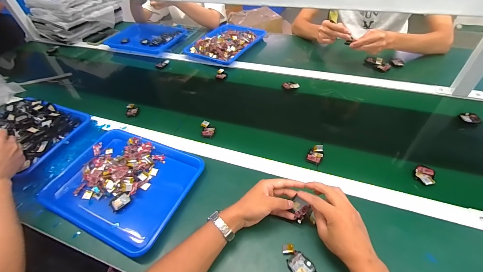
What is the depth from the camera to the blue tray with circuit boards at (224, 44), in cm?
106.4
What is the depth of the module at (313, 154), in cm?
60.1
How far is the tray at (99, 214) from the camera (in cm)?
59.1
